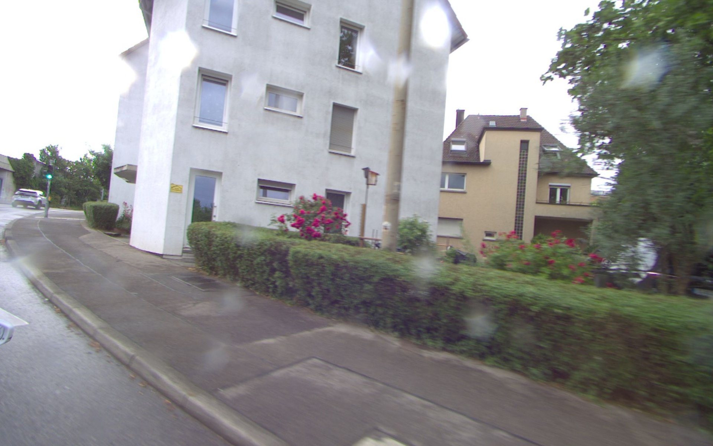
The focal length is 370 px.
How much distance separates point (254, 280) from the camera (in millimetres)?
7112

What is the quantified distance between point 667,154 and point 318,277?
4691mm

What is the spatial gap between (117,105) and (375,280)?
911 inches

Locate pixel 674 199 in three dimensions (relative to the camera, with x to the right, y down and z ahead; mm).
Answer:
(3974, -402, 4594)

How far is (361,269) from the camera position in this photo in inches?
201

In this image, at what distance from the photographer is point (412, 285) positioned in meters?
4.70

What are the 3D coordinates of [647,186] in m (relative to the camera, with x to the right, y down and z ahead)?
(4.00, -0.62, 5.05)

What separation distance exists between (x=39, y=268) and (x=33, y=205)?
31744 mm

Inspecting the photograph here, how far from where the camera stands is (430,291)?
15.3 feet

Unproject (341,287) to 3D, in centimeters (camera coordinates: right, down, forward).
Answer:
(-24, 78, 542)

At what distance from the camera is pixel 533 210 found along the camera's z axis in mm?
23898

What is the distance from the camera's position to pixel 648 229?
497 cm

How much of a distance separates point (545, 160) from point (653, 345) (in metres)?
3.37

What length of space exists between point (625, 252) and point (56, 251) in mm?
11941

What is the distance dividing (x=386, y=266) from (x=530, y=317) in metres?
1.85

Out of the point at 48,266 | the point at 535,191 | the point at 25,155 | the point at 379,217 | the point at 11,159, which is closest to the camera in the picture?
the point at 48,266

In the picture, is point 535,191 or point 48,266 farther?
point 535,191

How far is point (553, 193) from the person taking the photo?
2945 centimetres

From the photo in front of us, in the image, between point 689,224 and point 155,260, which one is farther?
point 155,260

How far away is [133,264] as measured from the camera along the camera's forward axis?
336 inches

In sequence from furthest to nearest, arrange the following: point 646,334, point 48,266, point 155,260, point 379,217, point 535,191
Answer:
point 535,191
point 379,217
point 155,260
point 48,266
point 646,334

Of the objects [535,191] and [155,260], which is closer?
[155,260]

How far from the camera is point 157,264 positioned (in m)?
8.80
